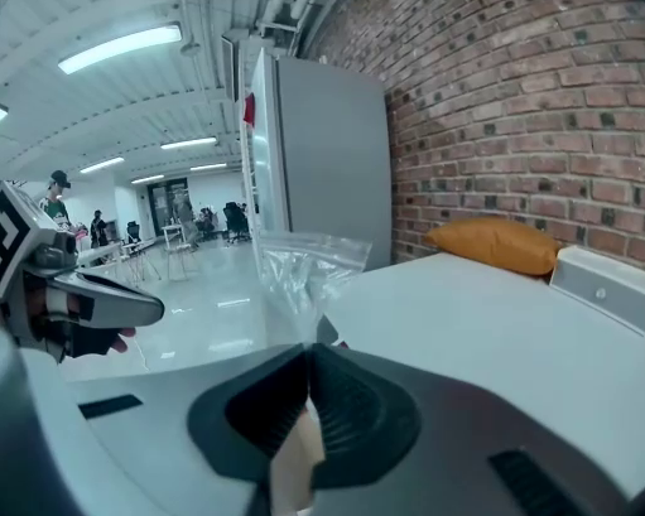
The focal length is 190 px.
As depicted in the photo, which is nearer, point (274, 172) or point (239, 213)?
point (274, 172)

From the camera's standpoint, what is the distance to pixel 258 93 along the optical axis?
58.1 cm

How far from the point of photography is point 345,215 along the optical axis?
75.4 centimetres

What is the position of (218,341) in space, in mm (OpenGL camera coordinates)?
(-827, -679, -1355)

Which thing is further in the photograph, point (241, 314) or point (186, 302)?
point (186, 302)

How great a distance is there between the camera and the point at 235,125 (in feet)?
10.940

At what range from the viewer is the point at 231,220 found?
12.199 ft

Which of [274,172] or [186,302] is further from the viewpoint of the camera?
[186,302]

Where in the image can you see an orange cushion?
(500, 245)

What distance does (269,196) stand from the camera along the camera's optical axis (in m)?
0.663

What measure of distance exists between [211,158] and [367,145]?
13.235ft

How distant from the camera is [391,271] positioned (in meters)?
0.473

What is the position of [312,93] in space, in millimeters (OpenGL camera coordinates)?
(-31, 603, -569)

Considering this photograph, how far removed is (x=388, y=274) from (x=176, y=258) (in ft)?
13.846

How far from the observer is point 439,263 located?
499 millimetres

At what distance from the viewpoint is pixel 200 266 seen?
2.961 meters

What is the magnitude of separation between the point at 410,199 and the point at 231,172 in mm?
3929

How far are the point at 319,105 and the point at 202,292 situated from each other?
2.344 metres

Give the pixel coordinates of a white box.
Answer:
(603, 285)

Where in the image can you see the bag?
(301,270)
